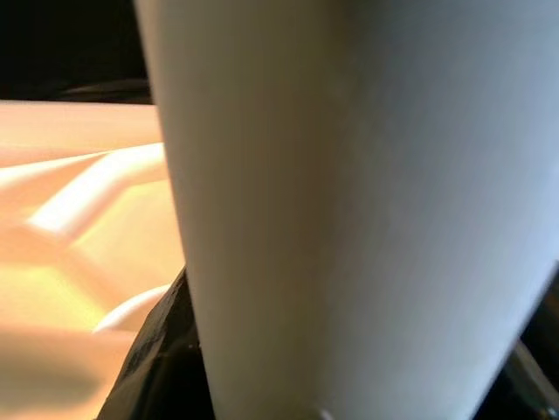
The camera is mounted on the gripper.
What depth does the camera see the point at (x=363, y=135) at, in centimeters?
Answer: 4
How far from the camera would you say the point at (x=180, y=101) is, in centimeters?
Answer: 5
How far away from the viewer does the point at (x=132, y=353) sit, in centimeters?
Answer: 6
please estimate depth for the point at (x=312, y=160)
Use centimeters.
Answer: 4
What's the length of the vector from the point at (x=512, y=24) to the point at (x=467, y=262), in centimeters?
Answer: 3
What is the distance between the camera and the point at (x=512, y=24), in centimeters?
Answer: 4
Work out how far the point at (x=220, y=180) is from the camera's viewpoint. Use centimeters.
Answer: 5
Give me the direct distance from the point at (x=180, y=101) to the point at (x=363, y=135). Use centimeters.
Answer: 3
